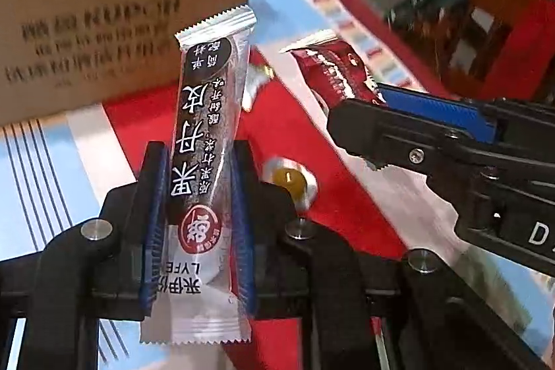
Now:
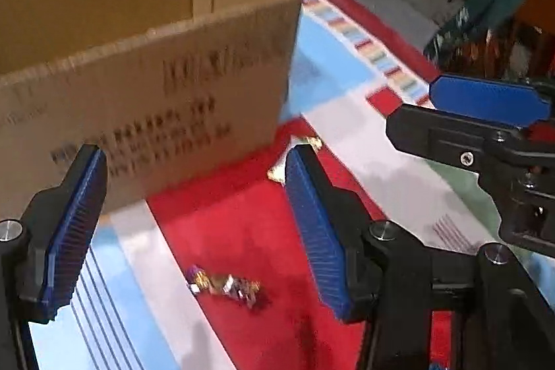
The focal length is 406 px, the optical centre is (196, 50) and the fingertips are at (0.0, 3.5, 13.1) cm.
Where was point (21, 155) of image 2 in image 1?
out of view
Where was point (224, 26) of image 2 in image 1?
out of view
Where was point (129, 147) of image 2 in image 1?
[95, 35]
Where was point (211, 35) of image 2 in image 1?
out of view
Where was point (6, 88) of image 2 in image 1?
out of view
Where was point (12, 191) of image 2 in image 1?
out of view
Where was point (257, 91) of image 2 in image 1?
[220, 1]
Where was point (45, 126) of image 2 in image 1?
out of view
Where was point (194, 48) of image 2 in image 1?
out of view
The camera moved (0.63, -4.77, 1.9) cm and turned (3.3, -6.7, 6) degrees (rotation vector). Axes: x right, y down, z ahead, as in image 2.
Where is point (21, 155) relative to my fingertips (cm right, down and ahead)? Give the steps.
Match in image 1: out of view, so can't triangulate
Estimated depth ≈ 19.9 cm
Right of the camera ≈ -9.4 cm
Down from the camera ≈ 5.6 cm
Offset = (right, down, depth) - fingertips = (-9.4, 5.6, 19.9) - (0.0, 3.5, 13.1) = (-9.4, 2.1, 6.8) cm
Between the fingers? no
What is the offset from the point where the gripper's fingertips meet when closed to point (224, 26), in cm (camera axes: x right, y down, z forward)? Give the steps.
Match in image 1: out of view, so can't triangulate
Estimated depth ≈ 21.1 cm
Right of the camera = (x - centre x) · depth / focal length = (224 - 196) · 21.1 / 406 = 1.5 cm
Down from the camera = (y - centre y) · depth / focal length = (26 - 50) · 21.1 / 406 = -1.2 cm
Offset = (right, down, depth) - fingertips = (1.5, -1.2, 21.1) - (0.0, 3.5, 13.1) = (1.5, -4.7, 8.0) cm
Between the fingers? no
